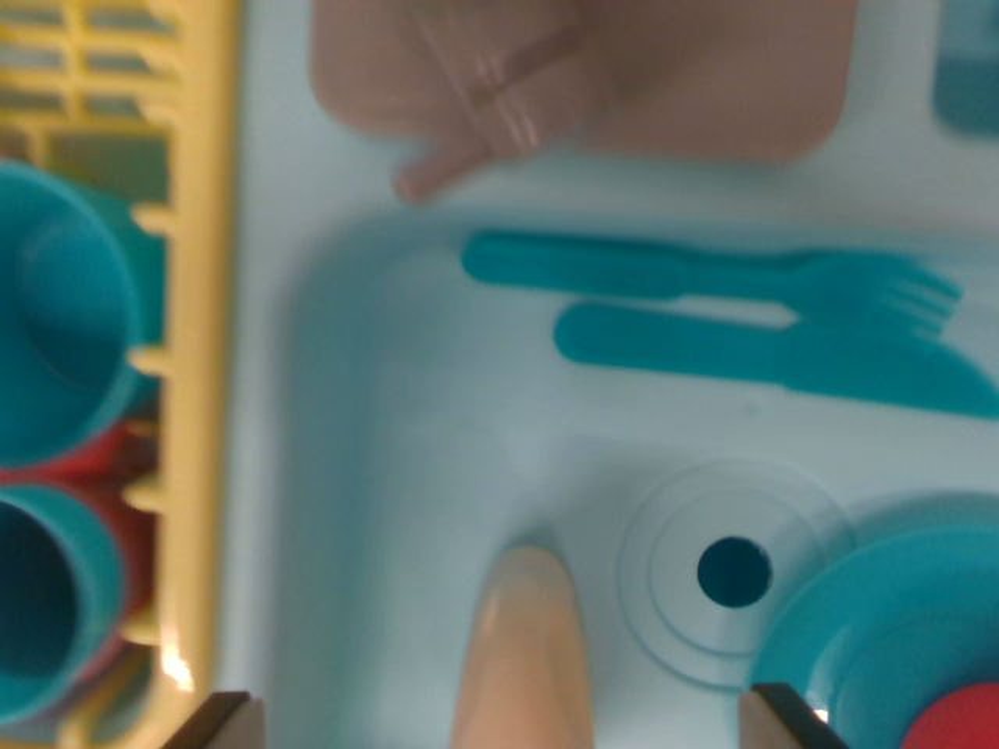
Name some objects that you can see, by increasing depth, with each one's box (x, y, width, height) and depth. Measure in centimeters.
1. brown toy faucet: [395, 0, 215, 201], 11.0 cm
2. yellow dish rack: [0, 0, 240, 749], 18.6 cm
3. teal cup: [0, 485, 130, 239], 20.8 cm
4. red plastic object: [0, 423, 156, 61], 21.0 cm
5. teal cup: [0, 162, 165, 306], 21.2 cm
6. teal plastic fork: [462, 233, 500, 110], 21.3 cm
7. teal plastic knife: [554, 304, 445, 116], 22.4 cm
8. teal plastic bowl: [751, 526, 248, 223], 22.8 cm

